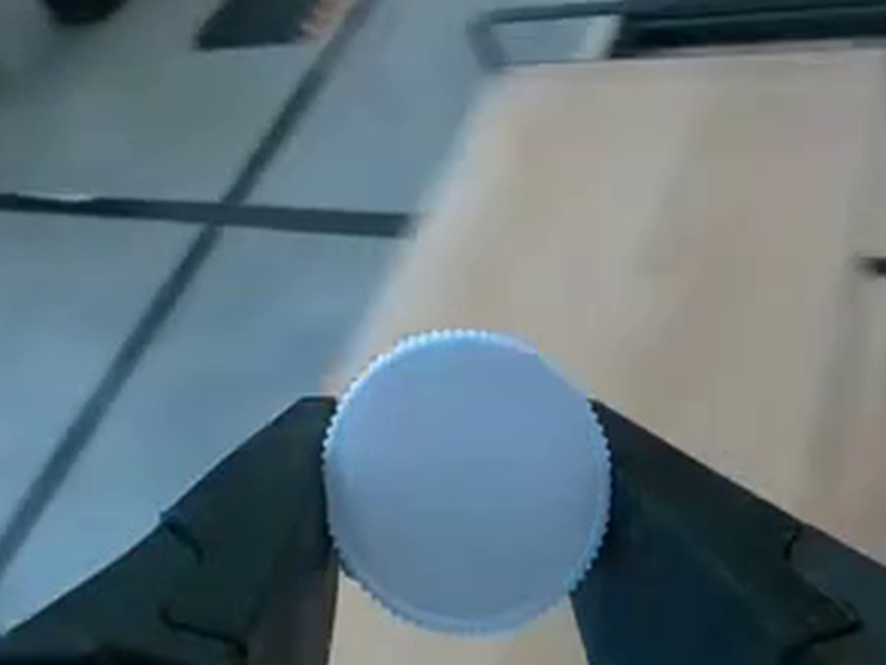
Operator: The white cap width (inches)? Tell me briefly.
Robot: Approximately 1.0 inches.
